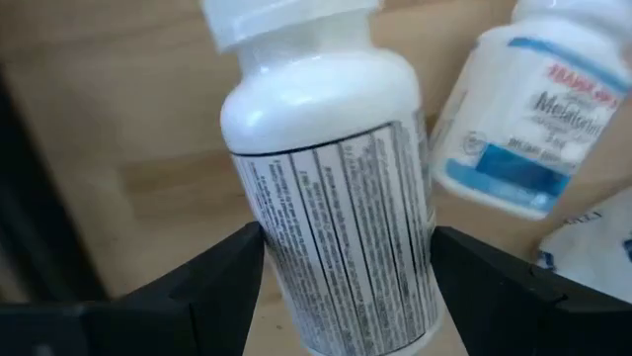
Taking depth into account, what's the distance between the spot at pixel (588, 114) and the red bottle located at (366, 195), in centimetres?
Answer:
I don't see the red bottle anywhere in the frame.
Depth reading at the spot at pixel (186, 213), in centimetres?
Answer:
18.0 cm
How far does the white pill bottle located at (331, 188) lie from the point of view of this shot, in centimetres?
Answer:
8.4 cm
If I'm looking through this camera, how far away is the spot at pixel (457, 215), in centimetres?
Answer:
18.3 cm
